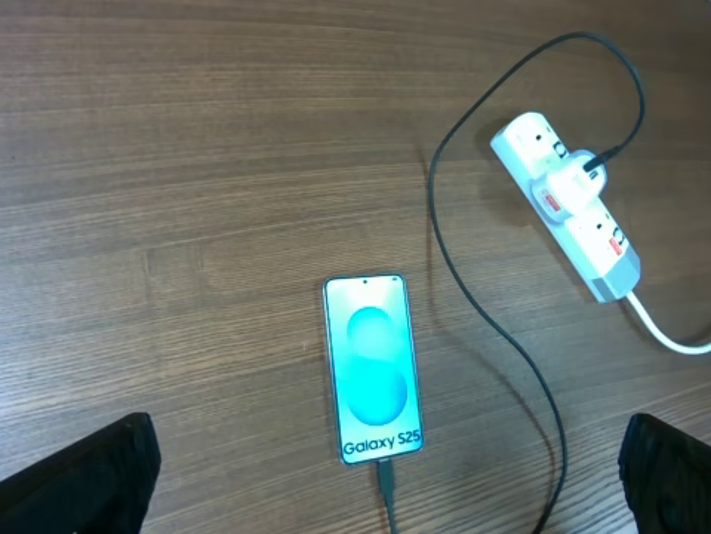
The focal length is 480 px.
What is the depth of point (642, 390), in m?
0.495
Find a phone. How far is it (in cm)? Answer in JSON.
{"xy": [372, 362], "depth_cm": 38.8}
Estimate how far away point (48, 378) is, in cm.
31.5
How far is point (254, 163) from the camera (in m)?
0.392
